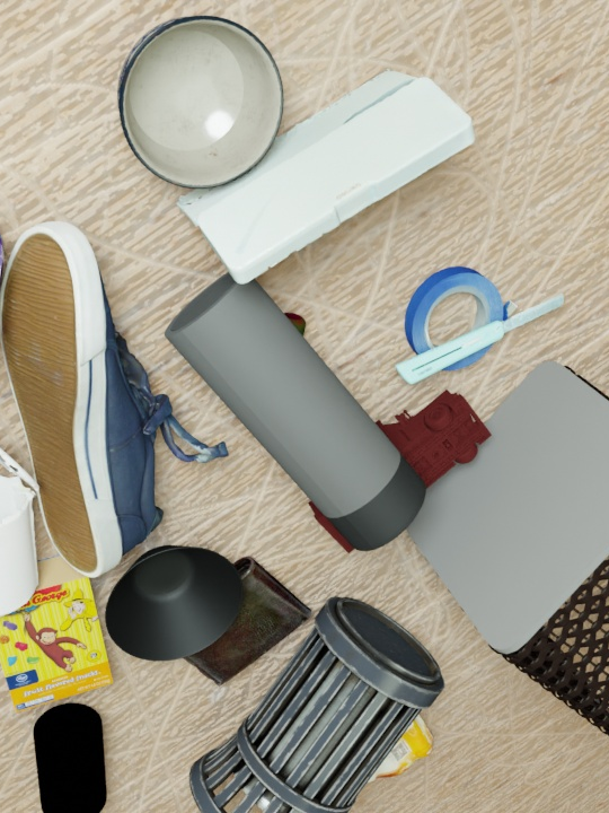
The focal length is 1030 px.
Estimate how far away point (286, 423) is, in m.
0.793
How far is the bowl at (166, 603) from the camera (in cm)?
93.1
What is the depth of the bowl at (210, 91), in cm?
72.9
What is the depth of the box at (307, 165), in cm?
74.2
